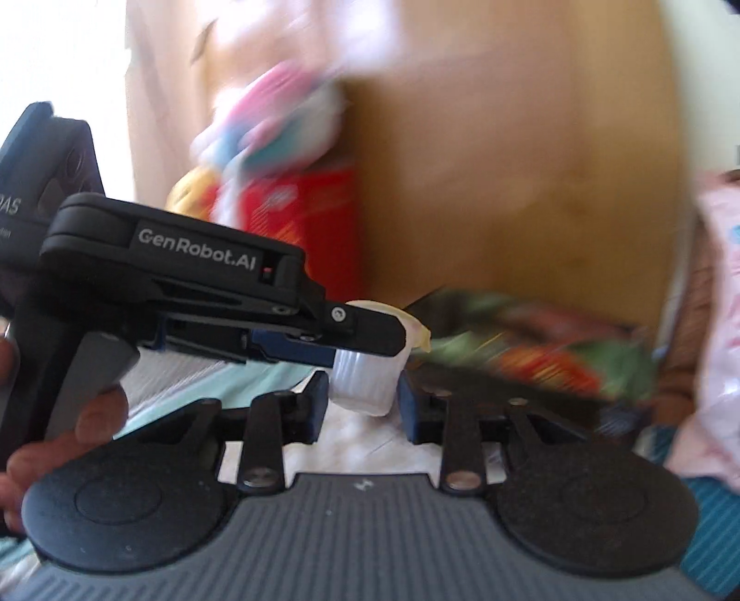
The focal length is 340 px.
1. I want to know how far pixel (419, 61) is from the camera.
30.3 cm
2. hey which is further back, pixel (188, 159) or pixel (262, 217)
pixel (188, 159)
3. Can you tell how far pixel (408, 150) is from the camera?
35.7 cm
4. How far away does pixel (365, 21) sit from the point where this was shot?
32.1 cm
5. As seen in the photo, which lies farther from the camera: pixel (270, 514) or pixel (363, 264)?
pixel (363, 264)
